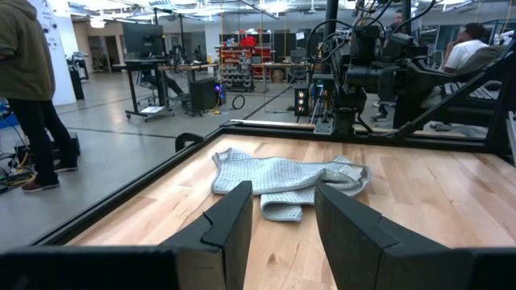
Query: Say the depth of the cloth at pixel <284, 178>.
Result: About 477mm.
